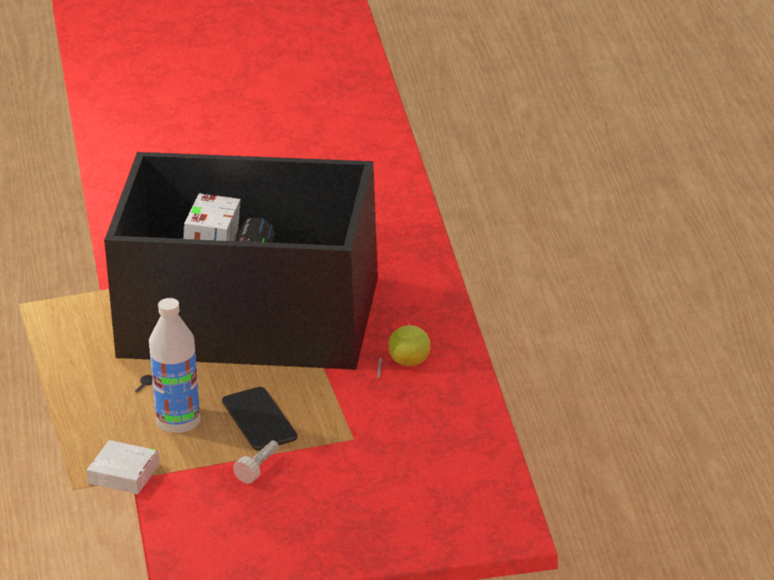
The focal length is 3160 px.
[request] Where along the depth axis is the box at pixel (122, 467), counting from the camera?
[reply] 4.65 meters.
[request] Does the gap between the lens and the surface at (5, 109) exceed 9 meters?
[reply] Nope.
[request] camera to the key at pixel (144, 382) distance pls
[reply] 4.87 meters.
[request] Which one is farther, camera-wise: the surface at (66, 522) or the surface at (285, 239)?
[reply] The surface at (66, 522).
